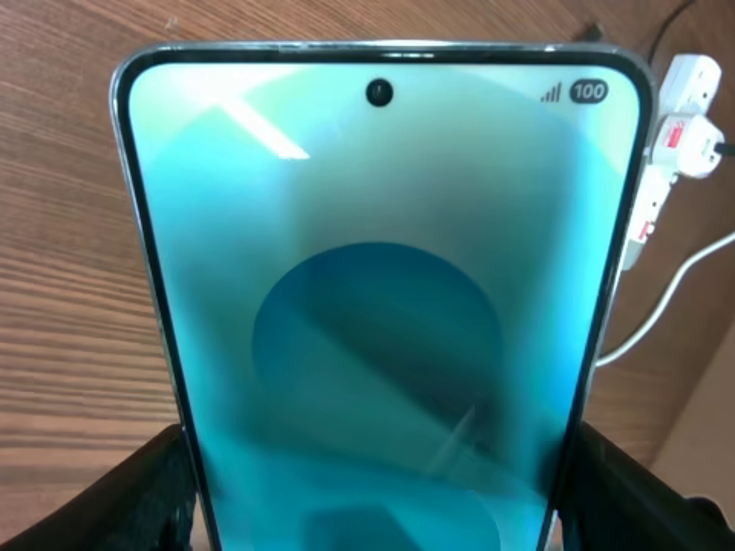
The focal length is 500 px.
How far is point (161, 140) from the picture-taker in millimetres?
65

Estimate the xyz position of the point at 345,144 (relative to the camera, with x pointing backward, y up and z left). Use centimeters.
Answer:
(-6.4, 1.7, 0.3)

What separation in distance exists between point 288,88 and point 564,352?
0.055 meters

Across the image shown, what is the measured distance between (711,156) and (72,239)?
497 millimetres

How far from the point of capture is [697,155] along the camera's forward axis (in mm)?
420

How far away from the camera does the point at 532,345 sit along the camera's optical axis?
75mm

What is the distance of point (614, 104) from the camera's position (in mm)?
61

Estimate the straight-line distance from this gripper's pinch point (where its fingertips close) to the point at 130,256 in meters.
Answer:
0.232

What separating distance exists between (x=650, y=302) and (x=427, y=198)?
0.617m

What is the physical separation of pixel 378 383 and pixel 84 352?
0.266m

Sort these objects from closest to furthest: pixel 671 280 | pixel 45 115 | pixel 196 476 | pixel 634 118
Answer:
1. pixel 634 118
2. pixel 196 476
3. pixel 45 115
4. pixel 671 280

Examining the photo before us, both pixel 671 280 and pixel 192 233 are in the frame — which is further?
pixel 671 280

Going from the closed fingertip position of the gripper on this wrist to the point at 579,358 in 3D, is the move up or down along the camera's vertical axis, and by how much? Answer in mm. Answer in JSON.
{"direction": "up", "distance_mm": 21}

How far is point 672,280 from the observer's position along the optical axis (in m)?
0.591

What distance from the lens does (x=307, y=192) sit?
2.64 inches

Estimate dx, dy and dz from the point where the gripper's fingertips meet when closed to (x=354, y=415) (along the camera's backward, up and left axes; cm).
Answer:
(1.4, 1.1, 0.3)

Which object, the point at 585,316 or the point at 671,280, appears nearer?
the point at 585,316

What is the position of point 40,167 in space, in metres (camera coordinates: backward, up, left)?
(-0.244, 0.053, 0.160)

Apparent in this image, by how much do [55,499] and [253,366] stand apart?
31.7cm

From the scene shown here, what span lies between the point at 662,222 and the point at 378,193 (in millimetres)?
572

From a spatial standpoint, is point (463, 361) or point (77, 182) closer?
point (463, 361)

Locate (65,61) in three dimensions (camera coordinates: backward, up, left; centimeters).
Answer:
(-23.4, 10.0, 14.2)

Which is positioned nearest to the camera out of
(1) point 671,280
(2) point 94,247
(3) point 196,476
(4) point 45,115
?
(3) point 196,476

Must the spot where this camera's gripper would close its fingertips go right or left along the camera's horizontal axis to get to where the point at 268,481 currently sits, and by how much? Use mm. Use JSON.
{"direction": "left", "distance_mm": 19}

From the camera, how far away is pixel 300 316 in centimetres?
7.5

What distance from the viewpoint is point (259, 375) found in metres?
0.079

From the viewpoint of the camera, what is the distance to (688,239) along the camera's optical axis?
1.894 ft
